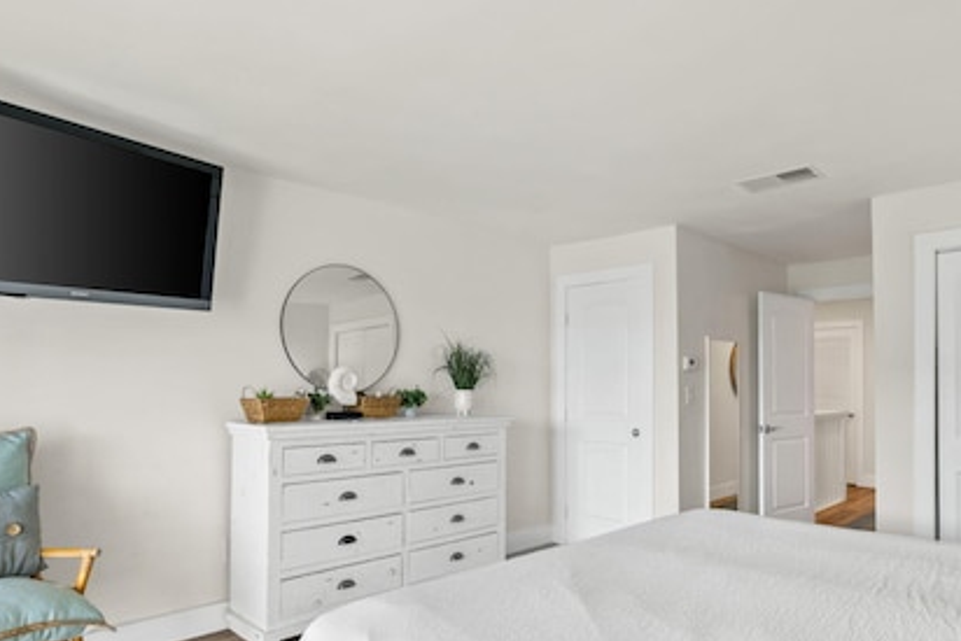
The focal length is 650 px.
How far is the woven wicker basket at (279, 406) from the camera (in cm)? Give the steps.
Endpoints: (239, 404), (310, 410)
True size ≈ 35.1 cm
Size in pixels = √((310 − 239)² + (410 − 404)²) = 71 px
Depth = focal length × true size / size in pixels = 650 × 35.1 / 71 = 321.3 cm
